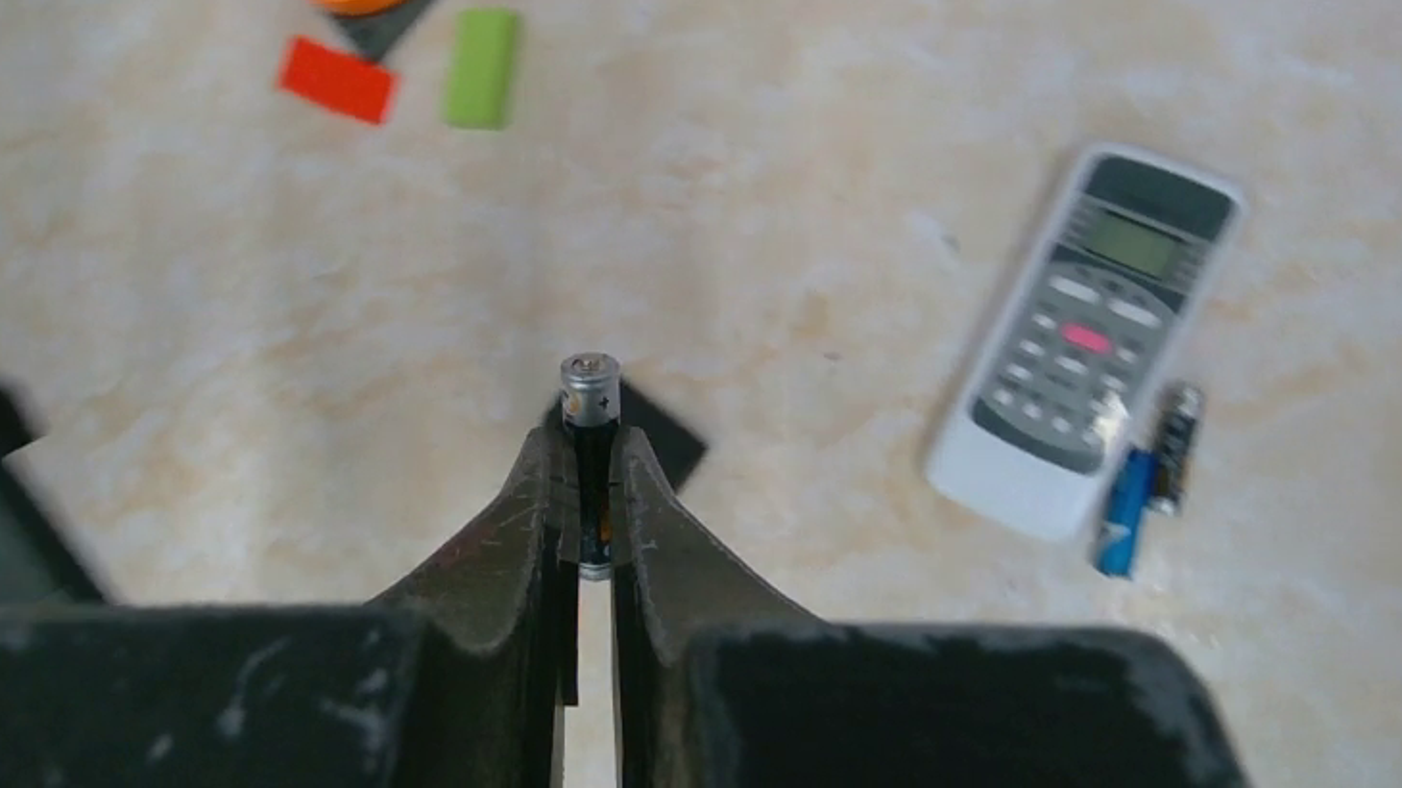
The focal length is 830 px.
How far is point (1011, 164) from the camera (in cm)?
30.2
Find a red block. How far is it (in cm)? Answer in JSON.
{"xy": [337, 77], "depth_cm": 37.3}
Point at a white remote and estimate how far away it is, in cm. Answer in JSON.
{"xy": [1084, 337], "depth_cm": 27.3}
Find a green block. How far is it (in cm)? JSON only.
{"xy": [481, 66], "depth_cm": 35.8}
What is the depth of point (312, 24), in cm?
40.5
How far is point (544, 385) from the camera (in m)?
0.350
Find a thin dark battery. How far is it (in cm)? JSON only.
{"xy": [586, 404], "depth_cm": 13.5}
